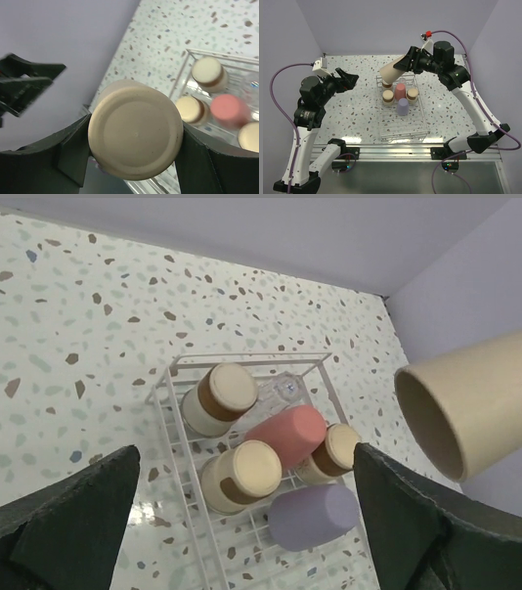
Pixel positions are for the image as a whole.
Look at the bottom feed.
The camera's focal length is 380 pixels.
### How far ahead, along the approach direction, is the rack seen at (271, 579) from the gripper fingers? [cm] Tell me briefly.
6.7 cm ahead.

### If I wanted my jaws lined up with the rack seen at (271, 579), how far would I slide sideways? [cm] Tell me briefly.
Approximately 1.4 cm to the right.

